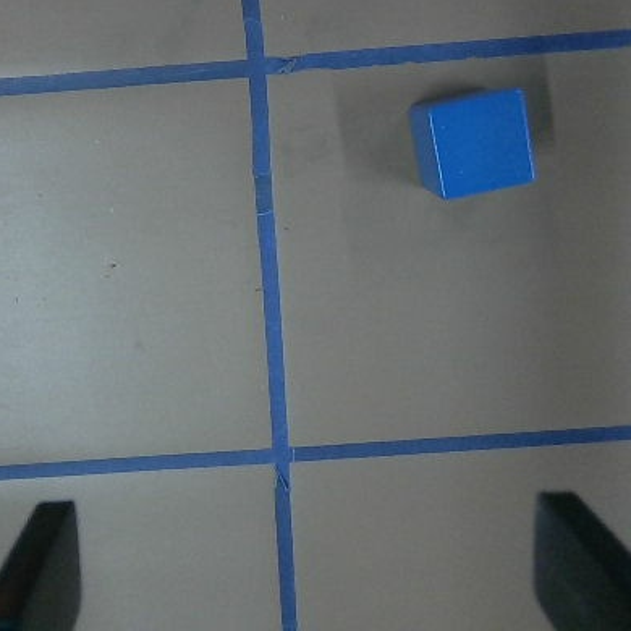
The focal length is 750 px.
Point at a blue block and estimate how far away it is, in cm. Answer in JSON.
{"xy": [471, 138], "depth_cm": 38.8}
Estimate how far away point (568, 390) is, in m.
0.467
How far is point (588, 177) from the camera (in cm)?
44.1
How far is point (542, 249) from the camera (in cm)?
45.0
